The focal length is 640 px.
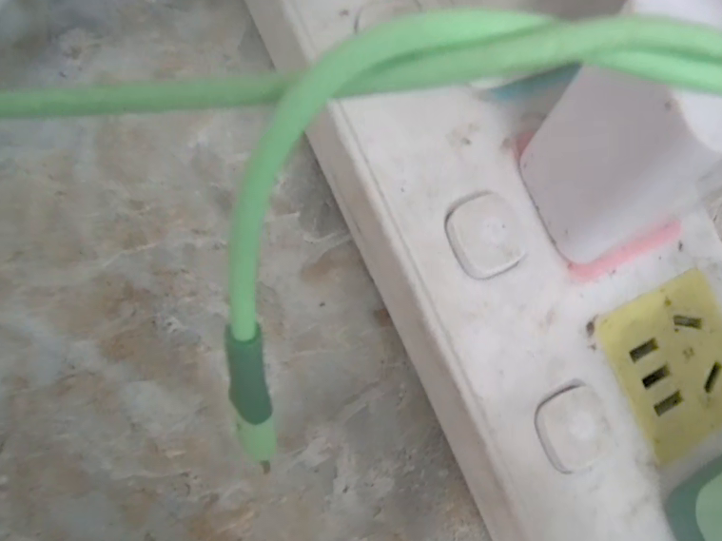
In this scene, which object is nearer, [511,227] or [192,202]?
[511,227]

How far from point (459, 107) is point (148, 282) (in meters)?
0.074

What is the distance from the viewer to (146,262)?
6.14 inches

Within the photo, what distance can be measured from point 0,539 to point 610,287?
0.127 metres

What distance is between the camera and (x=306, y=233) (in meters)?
0.162

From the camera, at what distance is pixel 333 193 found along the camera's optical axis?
165 mm

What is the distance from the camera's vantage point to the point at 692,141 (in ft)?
0.293

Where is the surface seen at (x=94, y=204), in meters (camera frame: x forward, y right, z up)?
(0.158, -0.052, 0.012)

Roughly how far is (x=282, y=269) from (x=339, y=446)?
40 millimetres

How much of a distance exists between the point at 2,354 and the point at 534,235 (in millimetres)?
106

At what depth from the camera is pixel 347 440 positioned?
150mm

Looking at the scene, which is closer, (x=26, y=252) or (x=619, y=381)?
(x=619, y=381)

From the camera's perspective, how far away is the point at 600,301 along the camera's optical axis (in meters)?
0.134

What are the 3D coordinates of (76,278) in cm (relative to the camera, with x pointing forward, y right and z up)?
(15.4, -5.4, -0.2)

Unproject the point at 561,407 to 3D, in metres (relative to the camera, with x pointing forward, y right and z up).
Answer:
(0.126, 0.041, -0.027)

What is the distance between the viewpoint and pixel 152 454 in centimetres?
14.6

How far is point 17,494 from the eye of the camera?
0.142 m

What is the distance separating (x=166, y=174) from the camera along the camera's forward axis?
0.162 m

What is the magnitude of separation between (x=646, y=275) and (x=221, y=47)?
0.366 ft

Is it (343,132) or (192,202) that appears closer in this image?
(343,132)

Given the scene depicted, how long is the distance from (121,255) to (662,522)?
127mm
